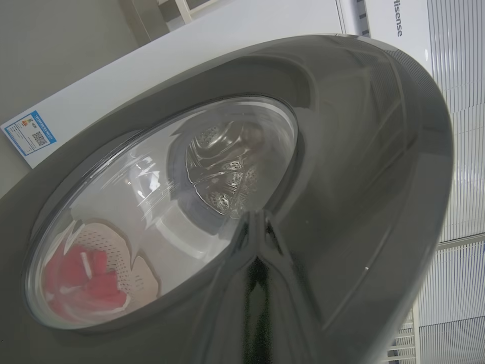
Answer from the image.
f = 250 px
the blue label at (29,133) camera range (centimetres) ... 50
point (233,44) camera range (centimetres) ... 37
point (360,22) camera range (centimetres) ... 34
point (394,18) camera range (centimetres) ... 33
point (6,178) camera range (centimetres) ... 53
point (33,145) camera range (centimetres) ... 51
